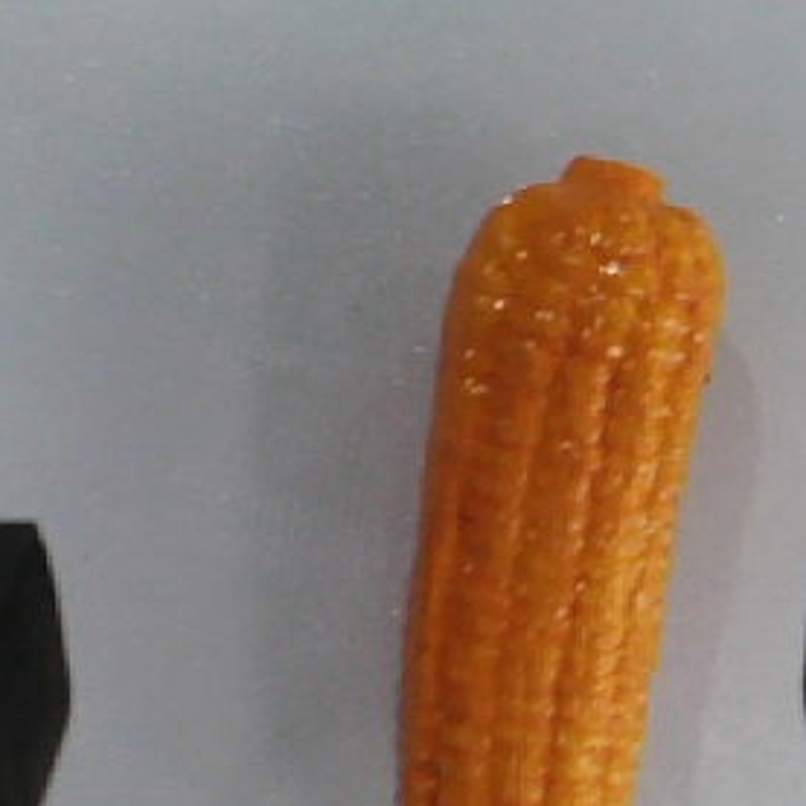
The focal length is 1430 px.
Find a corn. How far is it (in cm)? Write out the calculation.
Pixel: (580, 321)
Edge pixels: (419, 547), (665, 592)
Apparent size = sqrt((665 - 419)**2 + (592 - 547)**2) = 250 px
Physical size ~ 4.0 cm
Distance from the camera = focal length * physical size / apparent size = 1430 * 4.0 / 250 = 22.9 cm
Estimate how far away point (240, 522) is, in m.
0.271
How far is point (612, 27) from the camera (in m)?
0.276
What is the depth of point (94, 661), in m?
0.270
